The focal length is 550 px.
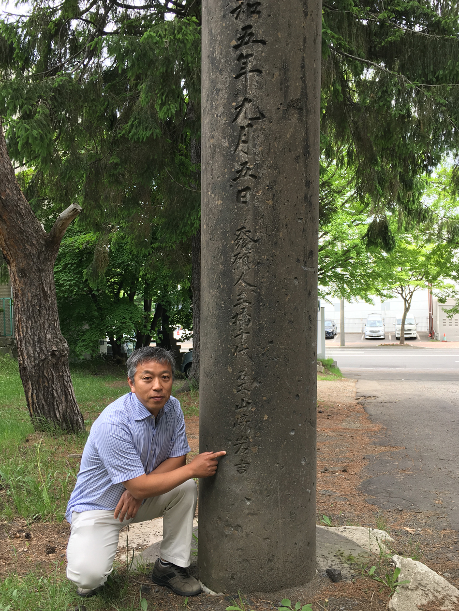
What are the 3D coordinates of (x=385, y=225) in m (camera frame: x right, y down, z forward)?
(2.87, -1.48, 10.06)

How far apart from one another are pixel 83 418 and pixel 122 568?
185 inches

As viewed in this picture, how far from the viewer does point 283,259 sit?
2.86m

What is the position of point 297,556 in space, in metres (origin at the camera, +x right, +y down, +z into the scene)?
(0.36, 1.34, 2.93)

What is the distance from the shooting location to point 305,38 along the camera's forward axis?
2.91m

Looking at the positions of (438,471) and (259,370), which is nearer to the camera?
(259,370)

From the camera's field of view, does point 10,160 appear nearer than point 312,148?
No

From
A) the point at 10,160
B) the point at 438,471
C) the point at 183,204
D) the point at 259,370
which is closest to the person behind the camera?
the point at 259,370

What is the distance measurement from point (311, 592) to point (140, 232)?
851 cm

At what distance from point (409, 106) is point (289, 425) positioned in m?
5.88

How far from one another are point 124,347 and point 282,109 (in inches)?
702

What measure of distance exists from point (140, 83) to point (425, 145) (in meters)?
4.20

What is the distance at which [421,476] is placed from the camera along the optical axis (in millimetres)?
5537

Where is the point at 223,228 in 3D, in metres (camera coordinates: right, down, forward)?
(-0.03, -0.41, 2.93)

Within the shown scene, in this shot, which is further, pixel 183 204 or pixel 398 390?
pixel 398 390

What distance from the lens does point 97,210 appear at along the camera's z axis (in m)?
9.27

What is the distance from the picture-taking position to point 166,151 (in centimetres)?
877

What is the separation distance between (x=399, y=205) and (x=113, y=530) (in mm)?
8934

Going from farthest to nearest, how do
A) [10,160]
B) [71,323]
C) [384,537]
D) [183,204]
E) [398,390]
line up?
[71,323] > [398,390] > [183,204] > [10,160] > [384,537]

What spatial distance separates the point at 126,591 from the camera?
3006 millimetres

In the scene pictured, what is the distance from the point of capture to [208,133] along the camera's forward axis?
303 centimetres

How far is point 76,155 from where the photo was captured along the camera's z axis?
28.1 ft

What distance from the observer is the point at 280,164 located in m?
2.85
